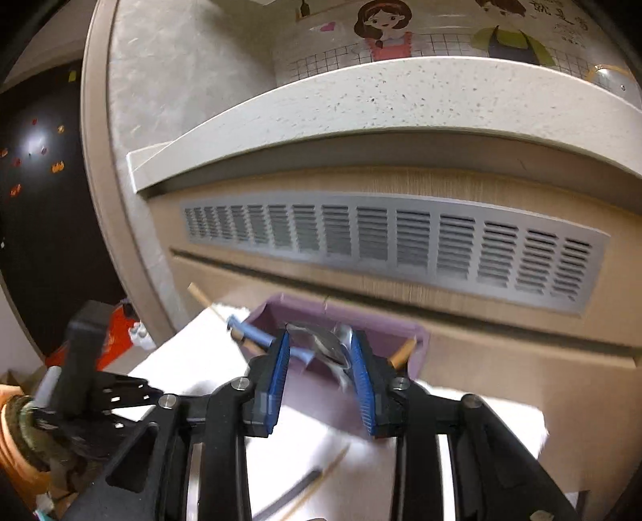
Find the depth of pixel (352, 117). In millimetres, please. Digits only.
150

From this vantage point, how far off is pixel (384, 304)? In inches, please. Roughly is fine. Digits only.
10

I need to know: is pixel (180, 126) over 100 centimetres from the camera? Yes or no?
No

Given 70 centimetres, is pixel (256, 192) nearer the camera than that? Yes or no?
Yes

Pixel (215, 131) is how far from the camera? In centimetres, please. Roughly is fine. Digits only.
22

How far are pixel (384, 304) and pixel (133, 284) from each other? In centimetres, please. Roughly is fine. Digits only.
58

